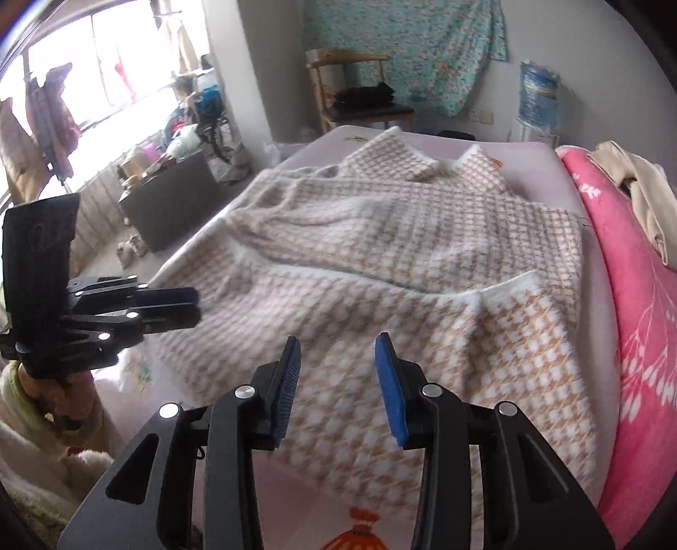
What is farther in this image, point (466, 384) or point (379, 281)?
point (379, 281)

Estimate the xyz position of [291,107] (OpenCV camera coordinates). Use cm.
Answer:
(-29.1, -113.8, 143.0)

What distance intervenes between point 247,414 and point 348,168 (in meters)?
0.392

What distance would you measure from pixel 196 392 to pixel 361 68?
191.8 centimetres

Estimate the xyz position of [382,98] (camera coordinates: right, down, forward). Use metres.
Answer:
(0.233, -0.913, 1.063)

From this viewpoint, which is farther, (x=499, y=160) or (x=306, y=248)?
(x=499, y=160)

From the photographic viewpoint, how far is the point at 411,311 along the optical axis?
0.618 feet

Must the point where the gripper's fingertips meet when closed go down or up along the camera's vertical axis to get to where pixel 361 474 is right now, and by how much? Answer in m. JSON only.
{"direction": "down", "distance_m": 0.084}

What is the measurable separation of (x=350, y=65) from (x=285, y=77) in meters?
0.449

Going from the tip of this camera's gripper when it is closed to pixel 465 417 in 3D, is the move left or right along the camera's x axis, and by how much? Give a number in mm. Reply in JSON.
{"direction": "right", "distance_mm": 37}

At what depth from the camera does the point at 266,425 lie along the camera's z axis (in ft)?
0.214

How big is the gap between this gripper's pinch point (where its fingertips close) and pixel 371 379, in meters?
0.049

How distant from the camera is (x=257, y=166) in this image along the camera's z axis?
1654mm

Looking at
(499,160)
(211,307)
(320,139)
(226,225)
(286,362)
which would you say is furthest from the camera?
(320,139)

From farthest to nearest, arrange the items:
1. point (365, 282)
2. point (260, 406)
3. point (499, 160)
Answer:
point (499, 160)
point (365, 282)
point (260, 406)

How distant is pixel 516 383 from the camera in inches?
5.59

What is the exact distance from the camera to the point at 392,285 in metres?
0.203

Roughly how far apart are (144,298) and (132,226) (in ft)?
7.442

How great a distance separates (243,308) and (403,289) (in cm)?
14.5

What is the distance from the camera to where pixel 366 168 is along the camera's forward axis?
373mm

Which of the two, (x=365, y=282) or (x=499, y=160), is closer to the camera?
(x=365, y=282)

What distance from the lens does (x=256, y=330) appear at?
0.646 feet

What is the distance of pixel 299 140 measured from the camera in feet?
5.220

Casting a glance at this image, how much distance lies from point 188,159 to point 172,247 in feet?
1.700

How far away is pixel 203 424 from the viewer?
64 millimetres

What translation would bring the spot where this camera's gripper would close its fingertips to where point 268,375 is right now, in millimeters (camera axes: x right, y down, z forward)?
(-26, -1, -39)

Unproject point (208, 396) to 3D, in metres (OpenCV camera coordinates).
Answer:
(-0.102, 0.093, 0.176)
